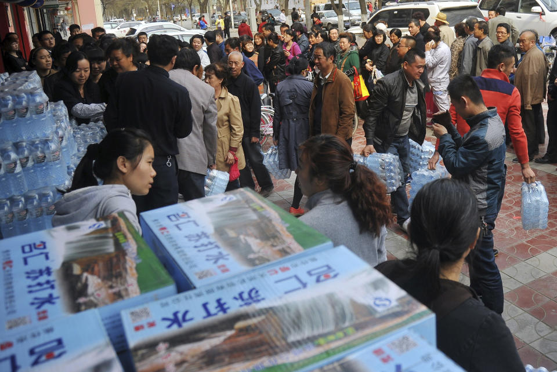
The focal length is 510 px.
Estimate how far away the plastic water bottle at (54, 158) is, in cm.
380.7
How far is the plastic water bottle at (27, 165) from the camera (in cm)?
357.6
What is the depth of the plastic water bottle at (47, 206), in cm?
369.3
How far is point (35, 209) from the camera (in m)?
3.64
